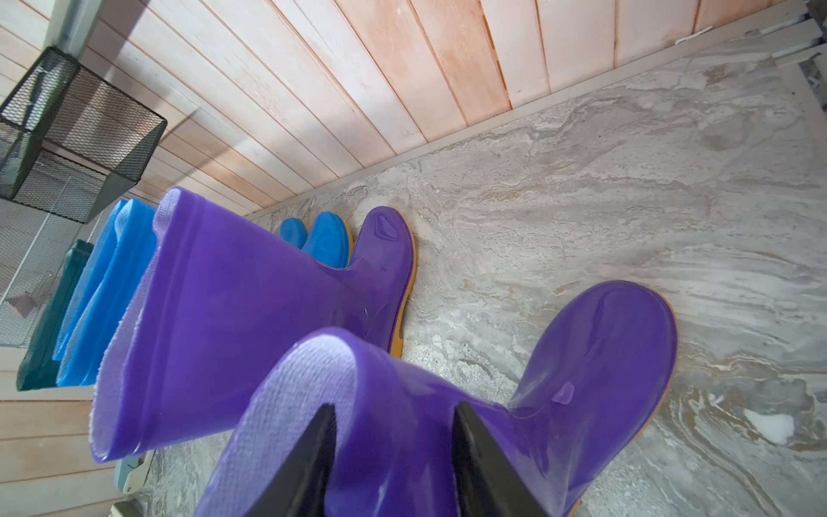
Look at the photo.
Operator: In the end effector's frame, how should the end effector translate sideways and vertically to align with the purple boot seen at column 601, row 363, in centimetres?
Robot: Move 15.2 cm right and 7.6 cm down.
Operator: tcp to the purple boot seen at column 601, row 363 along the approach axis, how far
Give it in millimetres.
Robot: About 98 mm, forward only.
